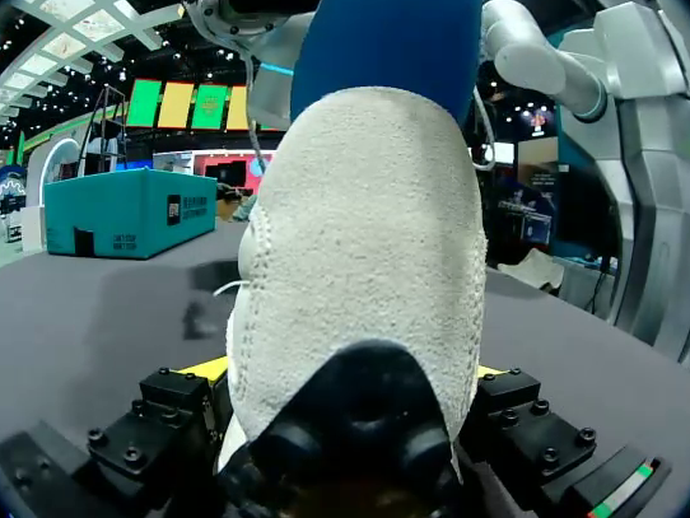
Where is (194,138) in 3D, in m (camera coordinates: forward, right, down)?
(5.084, -3.502, -2.801)

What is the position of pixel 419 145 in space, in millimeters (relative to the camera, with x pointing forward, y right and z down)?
(62, 19, -29)

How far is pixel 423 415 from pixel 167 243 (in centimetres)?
49.2

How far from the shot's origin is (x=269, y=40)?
0.751ft

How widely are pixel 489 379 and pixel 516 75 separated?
1.705 feet

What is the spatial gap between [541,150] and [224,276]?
16.690 feet

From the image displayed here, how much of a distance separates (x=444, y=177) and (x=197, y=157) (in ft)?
21.57

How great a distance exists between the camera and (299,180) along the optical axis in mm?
62

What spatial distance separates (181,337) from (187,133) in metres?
6.72

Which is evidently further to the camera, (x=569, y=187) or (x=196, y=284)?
(x=569, y=187)

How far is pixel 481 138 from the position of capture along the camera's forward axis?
2.43 meters

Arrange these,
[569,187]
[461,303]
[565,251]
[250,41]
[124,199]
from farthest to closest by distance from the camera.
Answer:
[565,251] → [569,187] → [124,199] → [250,41] → [461,303]

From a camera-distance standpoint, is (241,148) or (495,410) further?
(241,148)

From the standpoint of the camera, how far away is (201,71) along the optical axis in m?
4.63

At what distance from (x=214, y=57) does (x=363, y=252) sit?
7.43 metres

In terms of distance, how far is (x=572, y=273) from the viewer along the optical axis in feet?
2.80

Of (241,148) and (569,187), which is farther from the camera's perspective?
(241,148)

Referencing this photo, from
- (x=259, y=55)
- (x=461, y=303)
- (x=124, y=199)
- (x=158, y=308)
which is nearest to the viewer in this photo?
(x=461, y=303)

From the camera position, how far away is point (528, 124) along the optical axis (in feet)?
11.79

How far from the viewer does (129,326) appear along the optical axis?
0.519 feet

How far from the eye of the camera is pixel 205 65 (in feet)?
15.11

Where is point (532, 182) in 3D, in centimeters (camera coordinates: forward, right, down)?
(379.0, 330.9, -137.0)

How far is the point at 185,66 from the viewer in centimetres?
443.8
